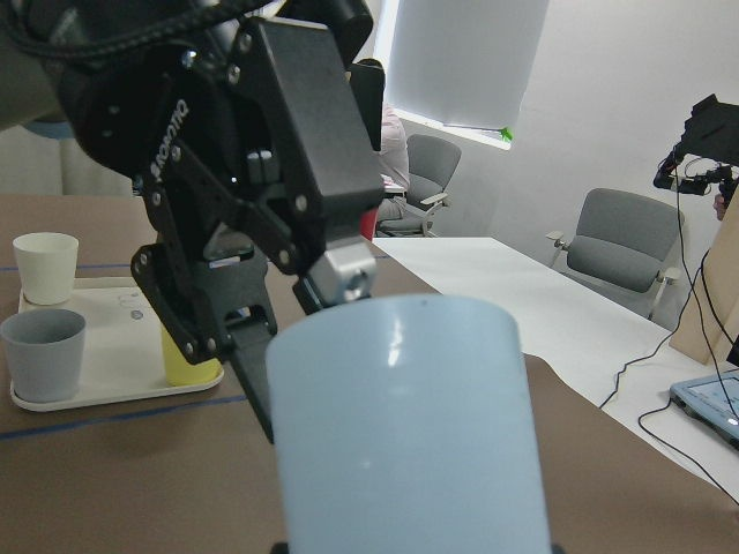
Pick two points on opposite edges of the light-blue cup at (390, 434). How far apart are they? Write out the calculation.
Real span: about 5.9 cm
Edge pixels: (276, 450), (531, 416)
Span in the image = sqrt((531 - 276)^2 + (450 - 416)^2) = 257 px
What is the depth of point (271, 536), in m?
0.462
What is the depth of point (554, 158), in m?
3.078
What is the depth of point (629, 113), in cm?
268.9
